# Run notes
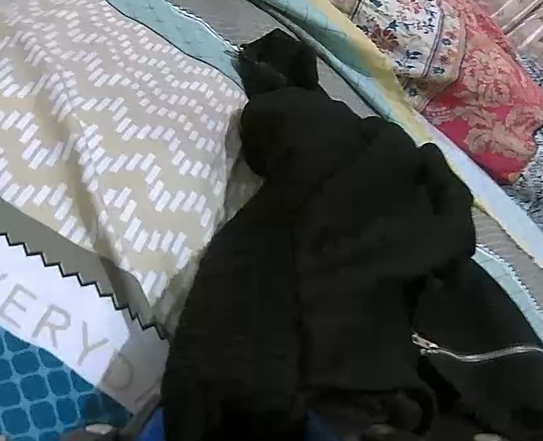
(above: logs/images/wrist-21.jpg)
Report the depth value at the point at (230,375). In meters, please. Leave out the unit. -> 0.146
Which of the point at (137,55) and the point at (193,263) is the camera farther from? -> point at (137,55)
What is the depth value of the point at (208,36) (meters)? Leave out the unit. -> 0.448
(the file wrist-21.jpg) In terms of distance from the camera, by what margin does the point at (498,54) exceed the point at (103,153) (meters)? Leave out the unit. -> 0.435
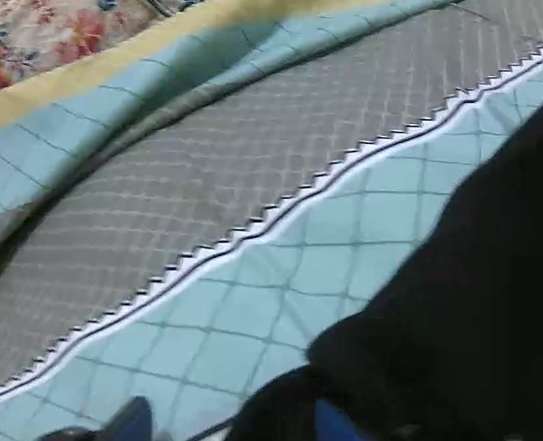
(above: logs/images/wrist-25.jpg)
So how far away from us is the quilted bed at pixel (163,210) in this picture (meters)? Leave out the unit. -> 0.248
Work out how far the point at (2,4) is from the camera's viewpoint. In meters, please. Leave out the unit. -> 0.410
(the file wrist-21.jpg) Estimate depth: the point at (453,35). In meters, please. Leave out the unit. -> 0.642
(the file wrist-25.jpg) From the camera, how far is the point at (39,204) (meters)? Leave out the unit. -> 0.286
